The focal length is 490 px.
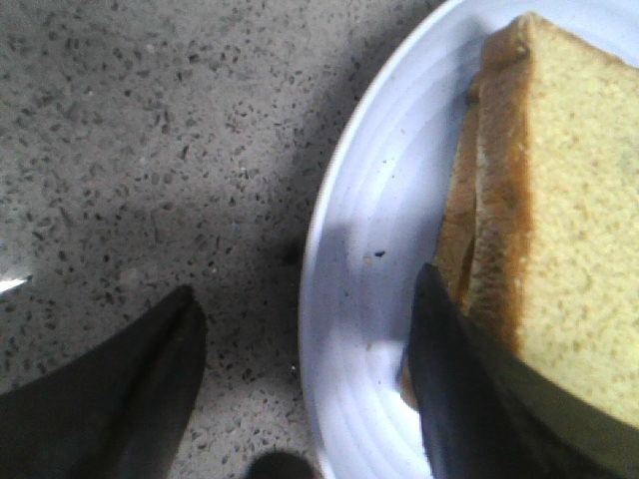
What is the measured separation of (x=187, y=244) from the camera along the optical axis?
14.6 centimetres

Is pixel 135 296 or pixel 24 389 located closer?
pixel 24 389

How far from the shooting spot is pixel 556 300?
0.124 meters

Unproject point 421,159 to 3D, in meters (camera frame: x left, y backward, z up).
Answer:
(-0.035, -0.169, 0.020)

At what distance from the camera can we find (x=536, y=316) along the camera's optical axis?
121 millimetres

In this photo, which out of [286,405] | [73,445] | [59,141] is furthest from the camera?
[286,405]

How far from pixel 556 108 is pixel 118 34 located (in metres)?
0.123

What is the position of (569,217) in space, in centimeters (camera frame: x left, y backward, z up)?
(-6.6, -13.1, 0.0)

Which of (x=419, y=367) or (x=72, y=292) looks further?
(x=72, y=292)

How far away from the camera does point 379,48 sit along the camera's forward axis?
169mm

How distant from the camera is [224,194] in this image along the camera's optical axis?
150mm

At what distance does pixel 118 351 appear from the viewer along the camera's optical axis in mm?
85

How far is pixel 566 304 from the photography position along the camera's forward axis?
0.411 feet

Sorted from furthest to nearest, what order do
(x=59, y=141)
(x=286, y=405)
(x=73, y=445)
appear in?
1. (x=286, y=405)
2. (x=59, y=141)
3. (x=73, y=445)

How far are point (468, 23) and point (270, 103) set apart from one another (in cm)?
6.6

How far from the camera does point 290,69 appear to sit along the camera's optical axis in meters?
0.156

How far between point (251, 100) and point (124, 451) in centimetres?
10.5

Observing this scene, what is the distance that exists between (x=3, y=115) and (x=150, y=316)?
0.072 meters

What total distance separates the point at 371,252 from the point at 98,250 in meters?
0.083

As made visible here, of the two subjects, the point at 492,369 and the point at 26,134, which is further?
the point at 26,134

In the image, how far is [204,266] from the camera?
0.148 metres

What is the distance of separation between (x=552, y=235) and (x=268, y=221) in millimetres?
82

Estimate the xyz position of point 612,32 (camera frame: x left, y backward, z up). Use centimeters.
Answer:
(-11.1, -18.8, 7.0)
